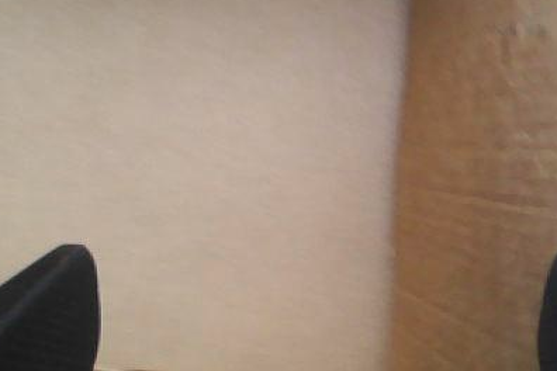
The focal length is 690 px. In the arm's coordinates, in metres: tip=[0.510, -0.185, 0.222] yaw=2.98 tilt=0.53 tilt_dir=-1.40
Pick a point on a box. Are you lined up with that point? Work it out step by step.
Box: at (260, 55)
Spot straight below the gripper: (387, 249)
Error right in the picture ≈ -0.052 m
Error up in the picture ≈ 0.076 m
Picture right, in the arm's axes = (cos(yaw), sin(yaw)) = (cos(2.98), sin(2.98)) = (-0.987, 0.161)
Picture up, in the arm's axes = (-sin(yaw), cos(yaw)) = (-0.161, -0.987)
Move = error right · picture right + error up · picture up = -0.052 · (-0.987, 0.161) + 0.076 · (-0.161, -0.987) = (0.039, -0.083) m
Target = tip + move = (0.510, -0.185) + (0.039, -0.083) = (0.549, -0.268) m
Length of the move = √(0.039² + (-0.083)²) = 0.092 m
Lined up (within 0.02 m)? 0.092 ≥ 0.02, so no
